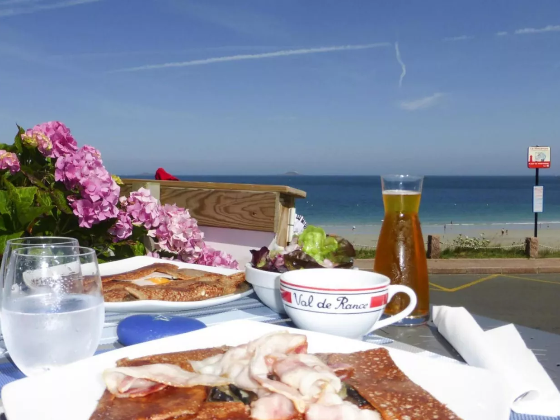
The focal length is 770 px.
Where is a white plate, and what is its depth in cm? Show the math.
Position in the image: (163, 304)
Edges: (101, 275), (250, 293)
Apparent size = sqrt((250 - 101)^2 + (293 - 275)^2) = 150 px
Real size ≈ 19.7 cm
Depth = focal length * real size / apparent size = 770 * 19.7 / 150 = 101.1 cm
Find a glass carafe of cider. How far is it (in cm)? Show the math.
Position in the image: (403, 245)
Edges: (397, 175), (409, 324)
Apparent size = sqrt((409 - 397)^2 + (324 - 175)^2) = 149 px
Real size ≈ 19.8 cm
Depth = focal length * real size / apparent size = 770 * 19.8 / 149 = 102.3 cm
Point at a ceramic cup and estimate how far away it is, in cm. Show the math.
Position in the image: (340, 300)
Edges: (280, 295), (414, 306)
Apparent size = sqrt((414 - 280)^2 + (306 - 295)^2) = 134 px
Real size ≈ 15.3 cm
Depth = focal length * real size / apparent size = 770 * 15.3 / 134 = 87.9 cm
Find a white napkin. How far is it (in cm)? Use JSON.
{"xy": [501, 360], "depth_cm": 76.7}
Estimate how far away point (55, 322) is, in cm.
73.7
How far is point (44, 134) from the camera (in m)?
1.440
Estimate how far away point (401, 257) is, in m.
1.019
